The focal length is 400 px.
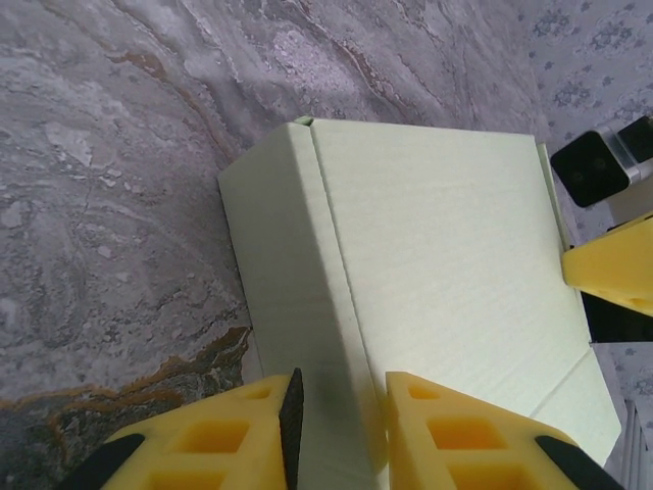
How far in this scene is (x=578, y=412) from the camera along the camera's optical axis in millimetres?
170

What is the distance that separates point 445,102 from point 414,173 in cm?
18.4

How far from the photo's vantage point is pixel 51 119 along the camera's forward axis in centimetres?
8.9

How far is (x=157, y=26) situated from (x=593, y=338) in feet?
0.897

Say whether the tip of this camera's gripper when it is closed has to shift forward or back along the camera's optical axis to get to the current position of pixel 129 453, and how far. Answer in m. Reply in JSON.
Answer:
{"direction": "back", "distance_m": 0.035}

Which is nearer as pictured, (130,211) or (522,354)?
(130,211)

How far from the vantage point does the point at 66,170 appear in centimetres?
8.9

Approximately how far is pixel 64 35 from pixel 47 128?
25mm

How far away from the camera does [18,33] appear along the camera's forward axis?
3.47 inches

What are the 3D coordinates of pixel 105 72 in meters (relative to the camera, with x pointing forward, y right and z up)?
(0.101, -0.057, 0.044)

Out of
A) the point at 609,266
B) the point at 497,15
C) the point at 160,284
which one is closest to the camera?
the point at 160,284

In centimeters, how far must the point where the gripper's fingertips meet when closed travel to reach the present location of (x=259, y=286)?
3.6

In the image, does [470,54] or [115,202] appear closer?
[115,202]

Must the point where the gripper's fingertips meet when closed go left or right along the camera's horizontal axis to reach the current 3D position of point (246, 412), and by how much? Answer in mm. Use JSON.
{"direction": "left", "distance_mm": 16}

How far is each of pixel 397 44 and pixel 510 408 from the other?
8.10 inches

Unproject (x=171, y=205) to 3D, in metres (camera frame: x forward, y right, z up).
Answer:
(0.107, -0.043, 0.011)

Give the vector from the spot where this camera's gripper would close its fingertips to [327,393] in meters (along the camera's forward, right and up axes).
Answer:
(0.003, -0.002, 0.000)

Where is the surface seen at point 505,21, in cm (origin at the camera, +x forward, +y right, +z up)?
(50.3, 22.1, 28.4)

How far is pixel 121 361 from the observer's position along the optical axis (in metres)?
0.090

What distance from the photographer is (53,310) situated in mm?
82

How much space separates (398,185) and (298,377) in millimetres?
59

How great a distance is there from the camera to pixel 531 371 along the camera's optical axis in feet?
0.486

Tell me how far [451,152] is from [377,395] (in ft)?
0.284

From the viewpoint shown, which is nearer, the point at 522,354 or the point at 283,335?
the point at 283,335

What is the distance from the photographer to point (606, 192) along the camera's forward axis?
24.1cm

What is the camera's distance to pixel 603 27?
0.579 metres

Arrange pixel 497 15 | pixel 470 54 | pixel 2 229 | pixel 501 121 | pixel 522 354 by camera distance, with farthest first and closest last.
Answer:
pixel 497 15, pixel 501 121, pixel 470 54, pixel 522 354, pixel 2 229
